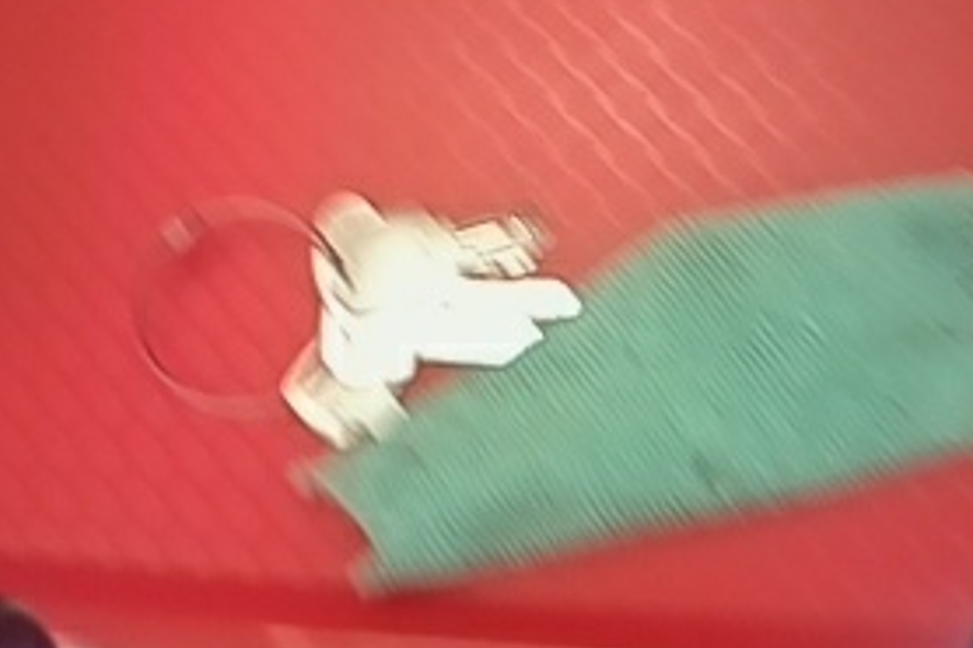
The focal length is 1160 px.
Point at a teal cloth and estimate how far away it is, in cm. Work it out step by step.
Position in the image: (768, 355)
Opposite edges: (642, 245), (710, 517)
Apparent span = √((710 - 642)² + (517 - 245)²) = 280 px
Real span ≈ 6.9 cm
Distance from the camera = focal length × real span / apparent span = 1160 × 6.9 / 280 = 28.6 cm
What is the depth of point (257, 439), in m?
0.297
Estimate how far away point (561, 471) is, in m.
0.285
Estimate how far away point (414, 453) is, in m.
0.290
